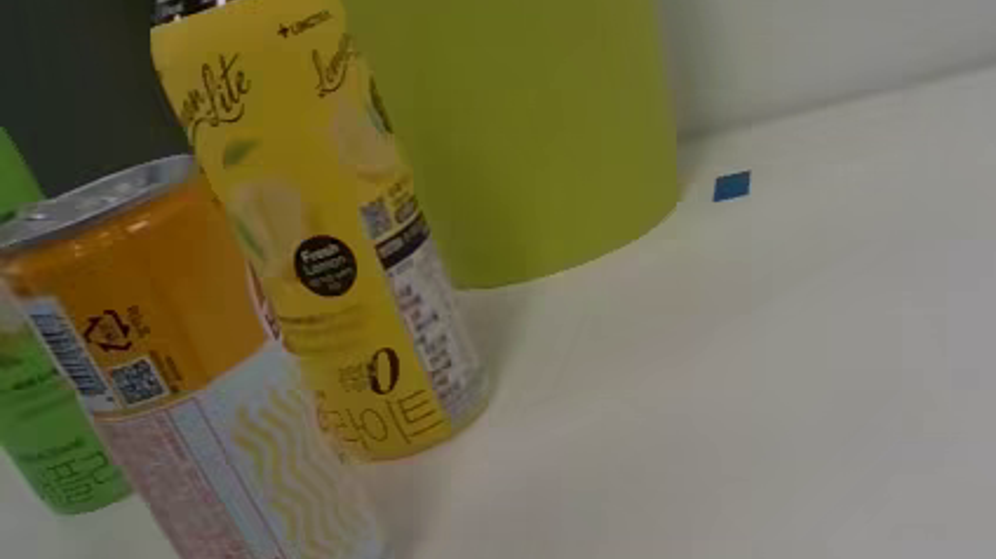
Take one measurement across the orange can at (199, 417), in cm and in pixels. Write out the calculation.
Physical size ≈ 4.8 cm
Opposite edges: (121, 463), (293, 362)
Size in pixels = √((293 − 121)² + (463 − 362)²) = 199 px
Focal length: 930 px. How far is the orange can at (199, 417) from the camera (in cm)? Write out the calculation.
Distance from the camera = focal length × physical size / size in pixels = 930 × 4.8 / 199 = 22.4 cm
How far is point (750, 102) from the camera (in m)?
0.570
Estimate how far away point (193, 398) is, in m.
0.217
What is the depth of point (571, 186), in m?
0.439
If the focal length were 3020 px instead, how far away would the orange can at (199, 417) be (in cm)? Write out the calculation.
Distance from the camera = focal length × physical size / size in pixels = 3020 × 4.8 / 199 = 72.8 cm
